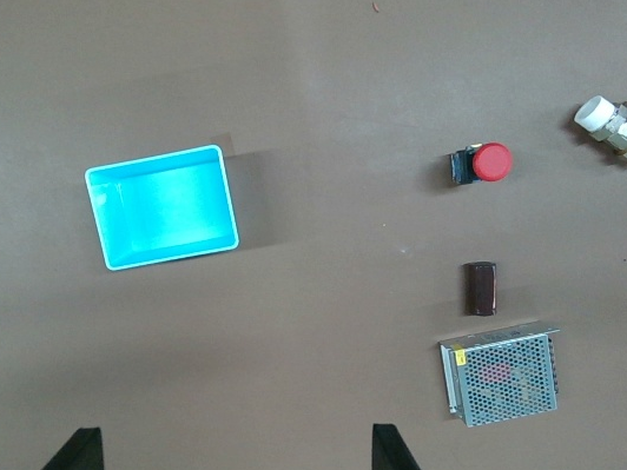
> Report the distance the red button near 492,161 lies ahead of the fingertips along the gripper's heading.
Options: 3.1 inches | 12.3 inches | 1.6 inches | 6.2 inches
12.3 inches
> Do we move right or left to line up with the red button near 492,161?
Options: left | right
right
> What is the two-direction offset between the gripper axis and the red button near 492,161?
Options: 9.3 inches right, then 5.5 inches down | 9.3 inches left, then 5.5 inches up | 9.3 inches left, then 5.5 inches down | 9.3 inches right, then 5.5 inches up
9.3 inches right, then 5.5 inches up
